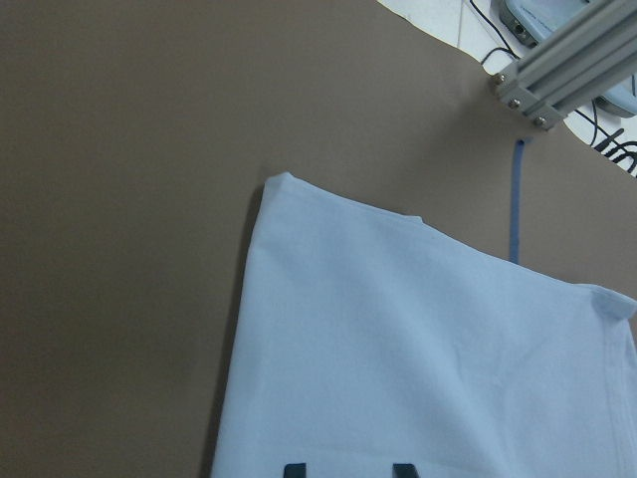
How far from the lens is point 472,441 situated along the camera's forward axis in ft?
1.031

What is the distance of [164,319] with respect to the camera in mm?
217

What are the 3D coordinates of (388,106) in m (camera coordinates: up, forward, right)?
(0.090, 0.308, 0.046)

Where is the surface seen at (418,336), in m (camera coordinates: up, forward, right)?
(-0.061, 0.297, 0.064)

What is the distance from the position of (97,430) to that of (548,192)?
0.373 metres

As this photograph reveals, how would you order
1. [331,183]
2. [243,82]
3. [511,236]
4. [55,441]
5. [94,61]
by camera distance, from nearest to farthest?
[55,441], [94,61], [243,82], [331,183], [511,236]

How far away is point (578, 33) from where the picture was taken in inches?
14.51

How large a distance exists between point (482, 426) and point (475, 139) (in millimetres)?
208

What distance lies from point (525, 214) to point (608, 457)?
229 millimetres

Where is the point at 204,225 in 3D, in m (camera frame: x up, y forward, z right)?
(0.008, 0.231, -0.057)

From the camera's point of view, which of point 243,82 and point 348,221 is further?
point 348,221

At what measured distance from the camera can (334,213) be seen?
10.71 inches

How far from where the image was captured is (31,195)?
197 mm

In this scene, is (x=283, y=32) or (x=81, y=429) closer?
(x=81, y=429)

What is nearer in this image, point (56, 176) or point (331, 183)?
point (56, 176)

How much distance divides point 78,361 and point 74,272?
3.9cm

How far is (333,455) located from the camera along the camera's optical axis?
0.834ft

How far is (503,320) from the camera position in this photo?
344 millimetres

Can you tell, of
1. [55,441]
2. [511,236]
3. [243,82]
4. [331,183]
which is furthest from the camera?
[511,236]

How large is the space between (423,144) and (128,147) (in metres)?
0.194

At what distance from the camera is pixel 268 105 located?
0.850 feet

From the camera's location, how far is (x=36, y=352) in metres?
0.191

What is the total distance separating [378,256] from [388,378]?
2.93 inches
